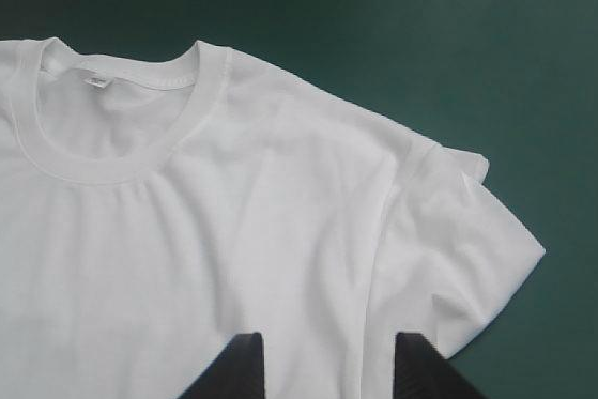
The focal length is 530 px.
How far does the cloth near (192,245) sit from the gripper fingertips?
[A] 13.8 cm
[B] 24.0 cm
B
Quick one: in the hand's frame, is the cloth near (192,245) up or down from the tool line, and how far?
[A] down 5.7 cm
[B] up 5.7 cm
A
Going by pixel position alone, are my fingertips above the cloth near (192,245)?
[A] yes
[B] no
B
